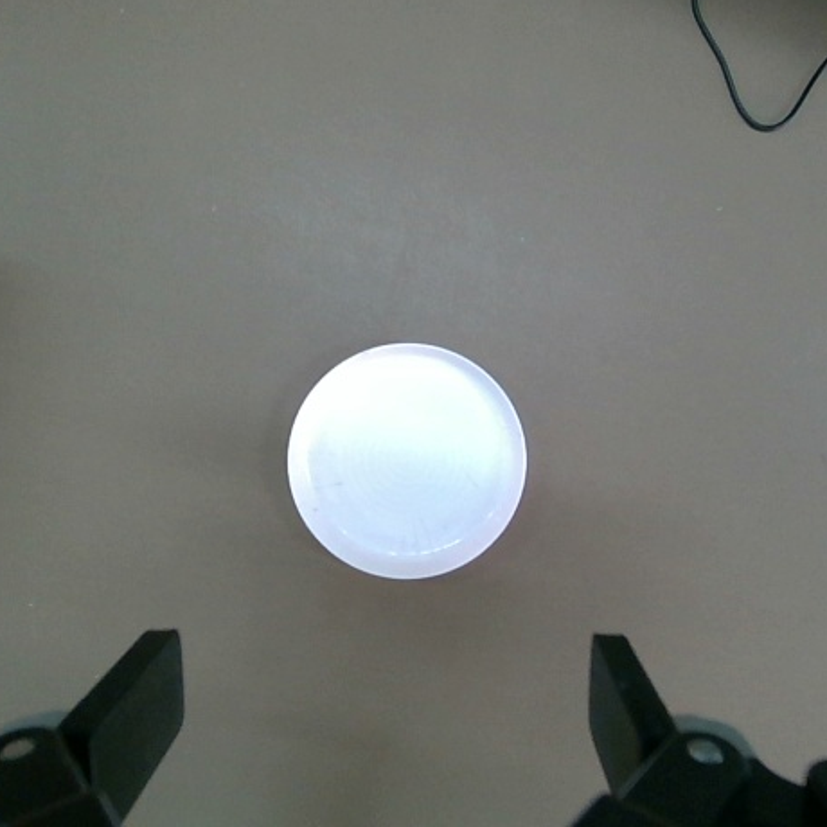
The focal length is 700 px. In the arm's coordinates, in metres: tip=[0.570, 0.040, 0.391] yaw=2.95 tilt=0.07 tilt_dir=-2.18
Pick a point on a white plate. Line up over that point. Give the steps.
White plate: at (405, 450)
Going straight down, the gripper lands at: (407, 447)
Error right in the image: about -0.002 m
Error up in the image: about -0.001 m
Image right, in the arm's axes = (cos(yaw), sin(yaw)) = (cos(2.95), sin(2.95)) = (-0.982, 0.190)
Image up, in the arm's axes = (-sin(yaw), cos(yaw)) = (-0.190, -0.982)
Move = error right * image right + error up * image up = -0.002 * (-0.982, 0.190) + (-0.001) * (-0.190, -0.982) = (0.002, 0.001) m
Goal = tip + move = (0.570, 0.040) + (0.002, 0.001) = (0.572, 0.041) m
Length of the move = sqrt(0.002^2 + 0.001^2) = 0.002 m
Lined up to begin with (within 0.02 m)? 0.002 < 0.02, so yes
